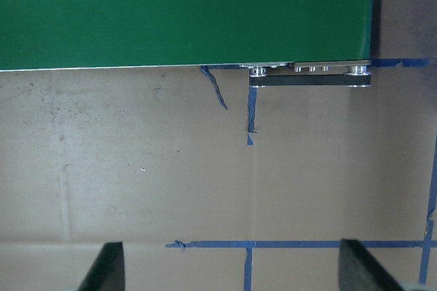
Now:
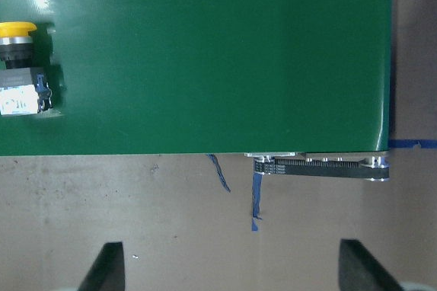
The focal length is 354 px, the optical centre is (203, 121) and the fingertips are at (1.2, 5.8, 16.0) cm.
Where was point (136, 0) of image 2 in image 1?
out of view
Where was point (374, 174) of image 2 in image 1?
[356, 82]
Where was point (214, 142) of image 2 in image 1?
[207, 52]
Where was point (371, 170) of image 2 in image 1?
[354, 78]
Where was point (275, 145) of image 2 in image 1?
[266, 55]
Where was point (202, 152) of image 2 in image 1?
[198, 64]
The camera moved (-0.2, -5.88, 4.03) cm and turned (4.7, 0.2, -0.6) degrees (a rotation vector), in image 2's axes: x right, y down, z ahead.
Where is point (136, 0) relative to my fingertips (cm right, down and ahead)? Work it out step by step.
In image 1: out of view, so can't triangulate
Depth ≈ 32.2 cm
Right of the camera = (x − centre x) × depth / focal length = (136 − 203) × 32.2 / 354 = -6.1 cm
Down from the camera = (y − centre y) × depth / focal length = (0 − 121) × 32.2 / 354 = -11.0 cm
Offset = (right, down, depth) − fingertips = (-6.1, -11.0, 32.2) − (1.2, 5.8, 16.0) = (-7.3, -16.8, 16.2) cm
Would the fingertips close on that exact spot? no
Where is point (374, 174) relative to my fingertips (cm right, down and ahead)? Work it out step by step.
In image 1: (356, 82)
Lens distortion: small
Corrected for the turn = (356, 82) rotated by (-4.7, -0.2, 0.6) degrees = (354, 113)
Disparity in y = 113 − 174 = -61 px
Pixels from centre = 113 − 121 = -8 px
Depth = (focal length × move down − pixels from centre × move ahead) / disparity = (354 × (-5.88) − (-8) × 4.03) / (-61) = (-2081.52 − (-32.24)) / (-61) = -2049.28 / (-61) = 33.6 cm
Right of the camera = (x − centre x) × depth / focal length = (374 − 203) × 33.6 / 354 = 16.2 cm
Down from the camera = (y − centre y) × depth / focal length = (174 − 121) × 33.6 / 354 = 5.0 cm
Offset = (right, down, depth) − fingertips = (16.2, 5.0, 33.6) − (1.2, 5.8, 16.0) = (15.0, -0.8, 17.6) cm
Would the fingertips close on that exact spot? no
